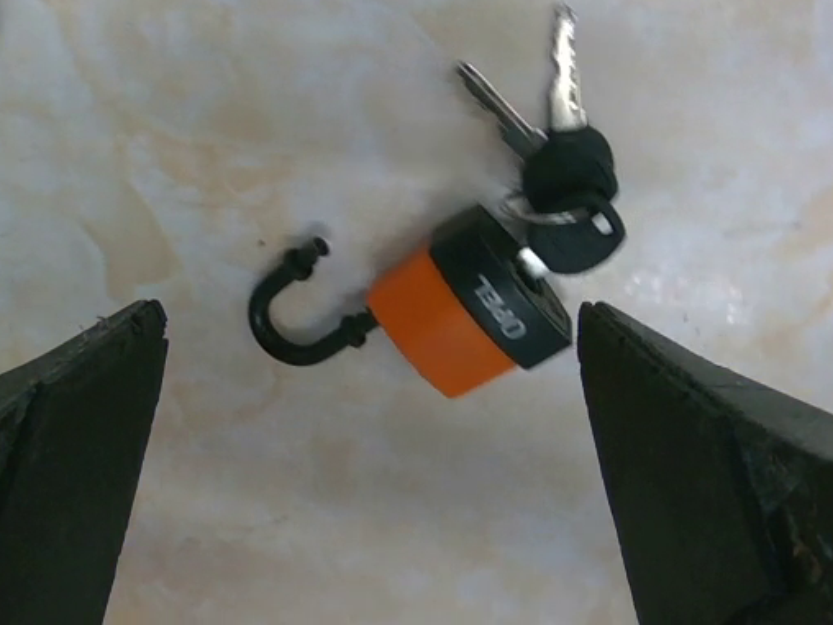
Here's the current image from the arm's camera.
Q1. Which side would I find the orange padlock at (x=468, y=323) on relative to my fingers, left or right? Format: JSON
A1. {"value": "right"}

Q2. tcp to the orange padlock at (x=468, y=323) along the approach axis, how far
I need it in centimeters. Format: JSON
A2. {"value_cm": 2.4}

